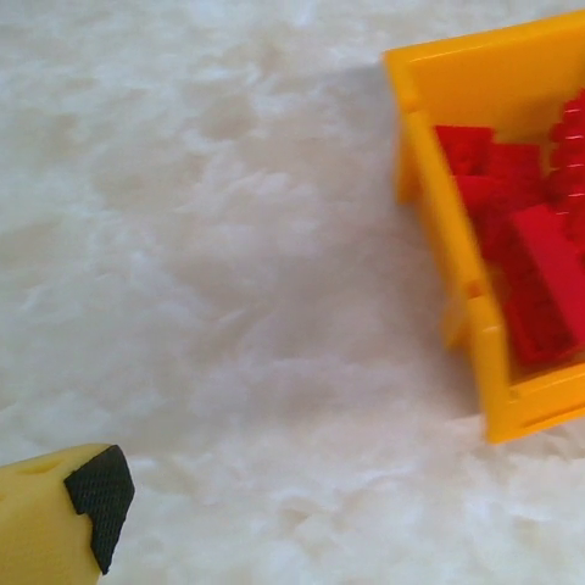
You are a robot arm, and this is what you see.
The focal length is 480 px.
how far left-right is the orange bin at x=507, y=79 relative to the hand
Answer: 7.4 centimetres to the right
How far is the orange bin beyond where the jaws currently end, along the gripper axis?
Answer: 19.6 centimetres
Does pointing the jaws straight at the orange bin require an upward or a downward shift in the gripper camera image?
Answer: Up
